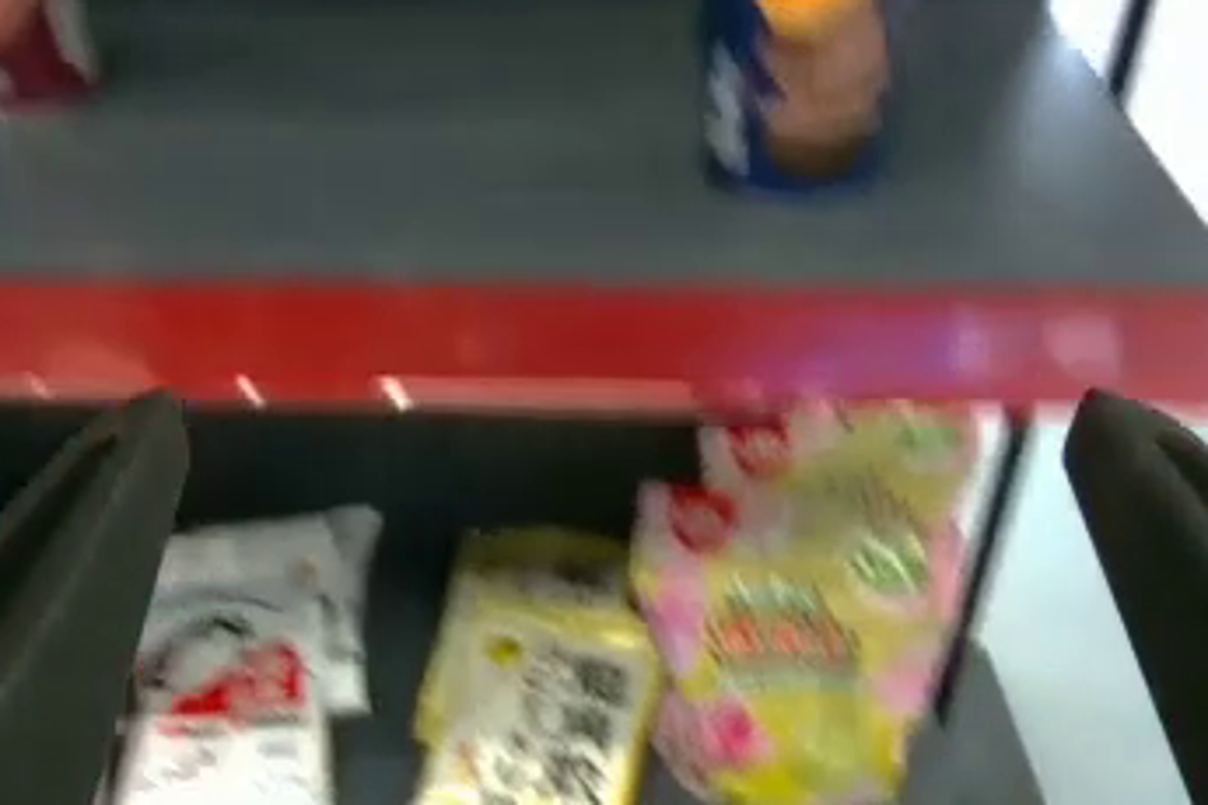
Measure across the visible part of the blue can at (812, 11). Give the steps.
Physical size ≈ 6.4 cm
Endpoints: (703, 0), (902, 21)
Size in pixels = √((902 − 703)² + (21 − 0)²) = 200 px
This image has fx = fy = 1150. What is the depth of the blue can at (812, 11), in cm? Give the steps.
Distance = focal length × physical size / size in pixels = 1150 × 6.4 / 200 = 36.8 cm
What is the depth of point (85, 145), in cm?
47.9
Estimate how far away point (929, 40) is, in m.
0.518
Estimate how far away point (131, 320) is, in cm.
38.9
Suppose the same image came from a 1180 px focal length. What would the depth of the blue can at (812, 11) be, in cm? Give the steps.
Distance = focal length × physical size / size in pixels = 1180 × 6.4 / 200 = 37.8 cm
